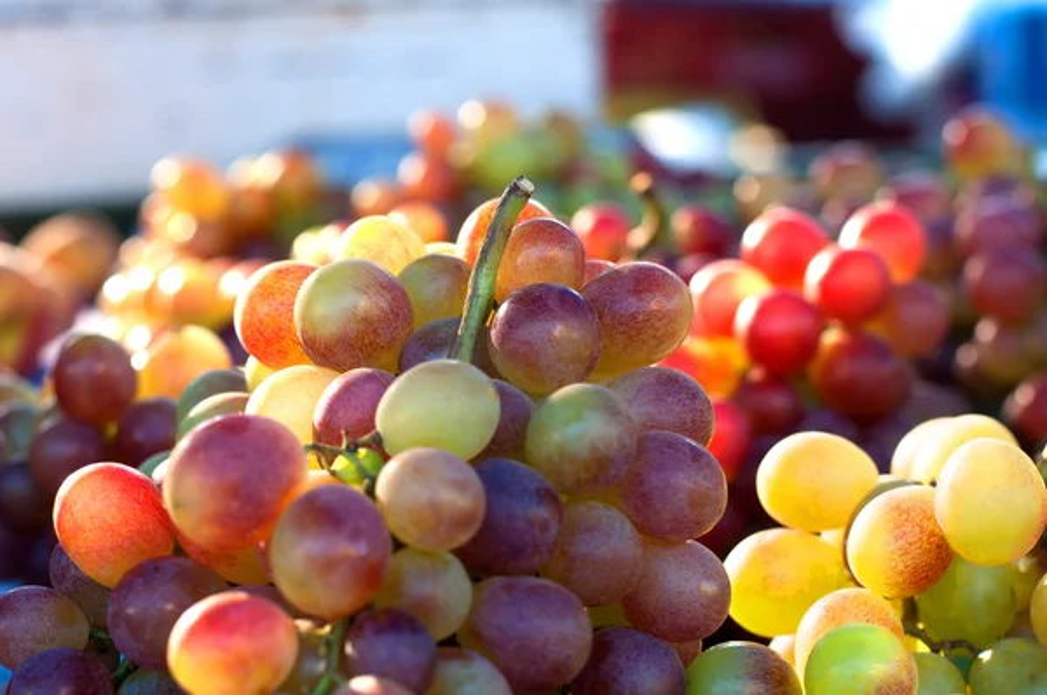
In the real world, how wide is the yellow grape at (x=780, y=578)? Answer: 0.018 m
Tell me the width of the grape stem at (x=489, y=268) in the real world. Answer: 0.004 m
Work out whether the red grape at (x=232, y=475) or the yellow grape at (x=780, y=578) is the more distant one. Answer: the yellow grape
Does a 0.01 m opening suffice to grasp the red grape at (x=232, y=475) across its width? Answer: no
Jaw opening for the green grape at (x=438, y=409)? Answer: 0.020 m
Which is the far one, the grape stem at (x=489, y=268) or the grape at (x=330, y=552)? Answer: the grape stem
What's the range from the camera to the green grape at (x=438, y=409)? Answer: 0.302 m
